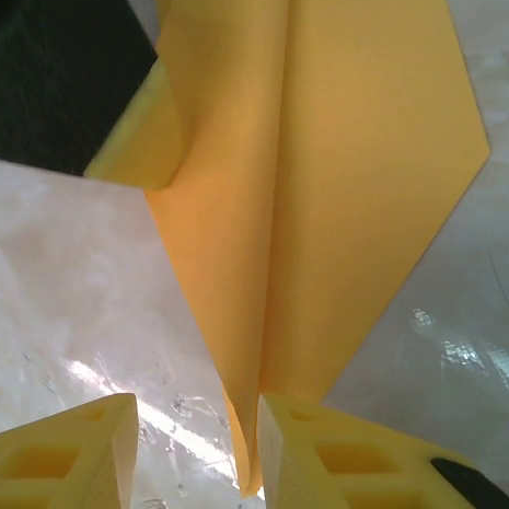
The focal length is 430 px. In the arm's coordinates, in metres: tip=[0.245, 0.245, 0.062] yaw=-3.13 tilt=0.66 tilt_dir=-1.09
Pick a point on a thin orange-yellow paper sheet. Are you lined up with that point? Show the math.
Thin orange-yellow paper sheet: at (335, 145)
Where the gripper would land if it went straight down: (248, 378)
Gap right in the picture: about 0.031 m
Gap up in the picture: about 0.076 m
Picture right, in the arm's axes = (cos(yaw), sin(yaw)) = (cos(-3.13), sin(-3.13)) = (-1.000, -0.012)
Picture up, in the arm's axes = (-sin(yaw), cos(yaw)) = (0.012, -1.000)
Move = gap right * picture right + gap up * picture up = 0.031 * (-1.000, -0.012) + 0.076 * (0.012, -1.000) = (-0.030, -0.076) m
Target = tip + move = (0.245, 0.245) + (-0.030, -0.076) = (0.215, 0.169) m
Distance to move = sqrt((-0.030)^2 + (-0.076)^2) = 0.082 m
Lined up (within 0.02 m)? 0.082 >= 0.02, so no
